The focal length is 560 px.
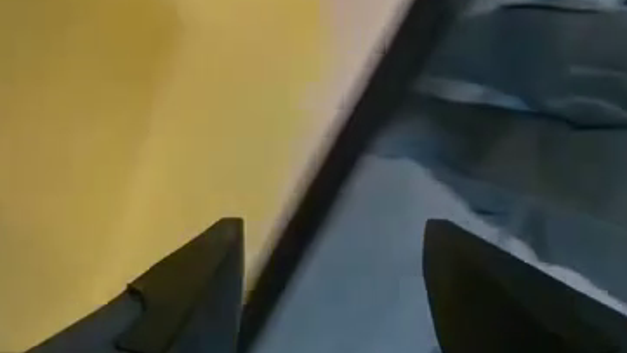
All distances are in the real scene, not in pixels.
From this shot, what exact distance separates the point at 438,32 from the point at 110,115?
143mm

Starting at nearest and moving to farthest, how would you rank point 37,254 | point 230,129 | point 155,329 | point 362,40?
point 155,329, point 37,254, point 230,129, point 362,40

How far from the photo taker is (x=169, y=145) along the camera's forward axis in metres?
0.190

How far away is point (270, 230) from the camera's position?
0.228 meters

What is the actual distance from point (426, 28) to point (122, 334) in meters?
0.206

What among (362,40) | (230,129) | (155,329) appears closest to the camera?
(155,329)

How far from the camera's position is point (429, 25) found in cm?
24.0

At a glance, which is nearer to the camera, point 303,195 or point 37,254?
point 37,254

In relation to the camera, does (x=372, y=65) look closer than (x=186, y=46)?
No

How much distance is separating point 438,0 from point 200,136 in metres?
0.118

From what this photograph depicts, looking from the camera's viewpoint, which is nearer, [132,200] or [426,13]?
[132,200]

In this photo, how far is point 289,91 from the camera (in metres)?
0.211

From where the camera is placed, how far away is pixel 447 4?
0.789 feet

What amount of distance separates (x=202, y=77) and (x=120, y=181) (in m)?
0.044

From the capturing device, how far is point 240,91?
19.9 centimetres

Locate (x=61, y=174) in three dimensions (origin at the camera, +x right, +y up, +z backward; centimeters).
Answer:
(-7.9, 0.1, -17.2)

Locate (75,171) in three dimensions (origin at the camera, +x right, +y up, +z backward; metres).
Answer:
(-0.075, 0.002, -0.174)

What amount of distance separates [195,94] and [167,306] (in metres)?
0.130

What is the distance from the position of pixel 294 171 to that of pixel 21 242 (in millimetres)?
101

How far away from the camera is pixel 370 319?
1442 mm

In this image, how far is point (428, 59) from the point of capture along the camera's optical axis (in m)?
0.248

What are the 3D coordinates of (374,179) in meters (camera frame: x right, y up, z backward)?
(0.135, -0.006, -1.267)

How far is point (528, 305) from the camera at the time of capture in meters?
0.074
